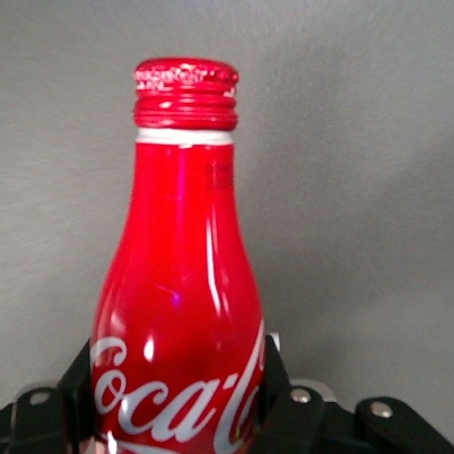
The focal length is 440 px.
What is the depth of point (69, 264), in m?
0.201
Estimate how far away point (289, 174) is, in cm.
18.8
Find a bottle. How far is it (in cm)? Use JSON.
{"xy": [176, 350], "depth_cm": 11.0}
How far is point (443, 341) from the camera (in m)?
0.194
